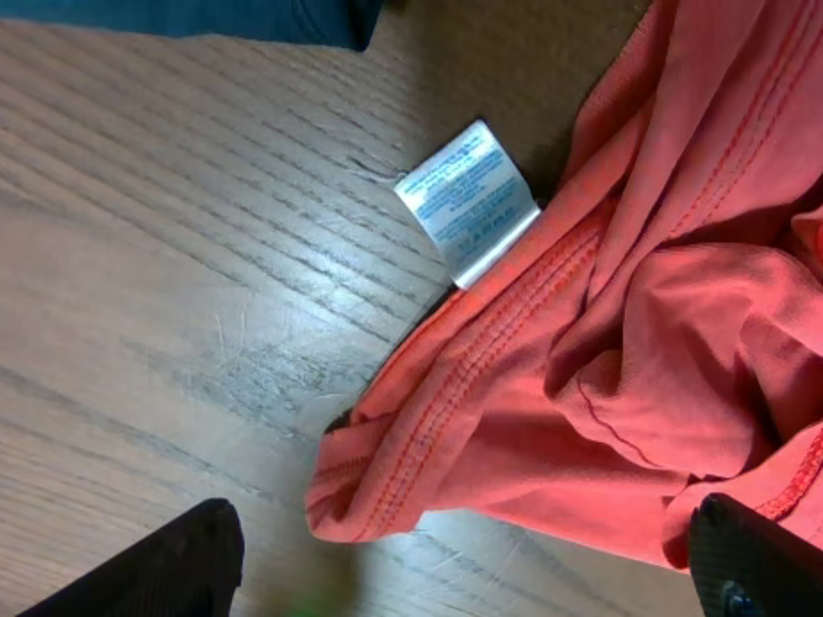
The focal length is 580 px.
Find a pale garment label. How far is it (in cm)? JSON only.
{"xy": [468, 197], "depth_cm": 16.9}
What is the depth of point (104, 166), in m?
0.168
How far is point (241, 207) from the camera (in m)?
0.172
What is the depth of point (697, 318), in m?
0.156
